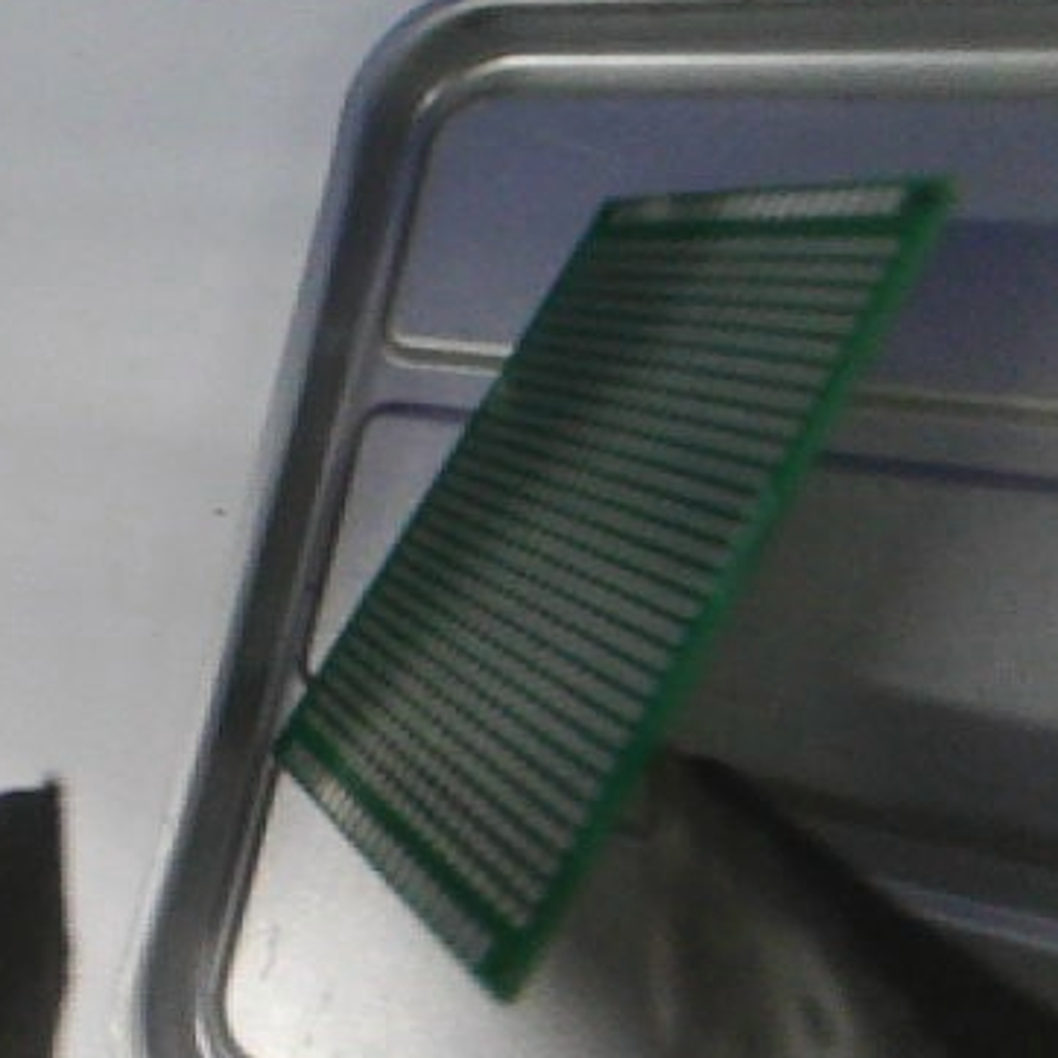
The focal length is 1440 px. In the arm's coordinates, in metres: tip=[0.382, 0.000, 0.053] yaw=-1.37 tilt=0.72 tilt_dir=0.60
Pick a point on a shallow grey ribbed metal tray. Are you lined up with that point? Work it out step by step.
Shallow grey ribbed metal tray: pixel (992, 667)
Going straight down, the gripper lands at: (515, 892)
Gap right in the picture ≈ 0.052 m
Gap up in the picture ≈ 0.022 m
Picture right, in the arm's axes = (cos(yaw), sin(yaw)) = (cos(-1.37), sin(-1.37)) = (0.199, -0.980)
Picture up, in the arm's axes = (-sin(yaw), cos(yaw)) = (0.980, 0.199)
Move = gap right * picture right + gap up * picture up = 0.052 * (0.199, -0.980) + 0.022 * (0.980, 0.199) = (0.032, -0.047) m
New position = tip + move = (0.382, 0.000) + (0.032, -0.047) = (0.414, -0.047) m
Distance to move = sqrt(0.032^2 + (-0.047)^2) = 0.057 m
Lined up (within 0.02 m)? 0.057 >= 0.02, so no
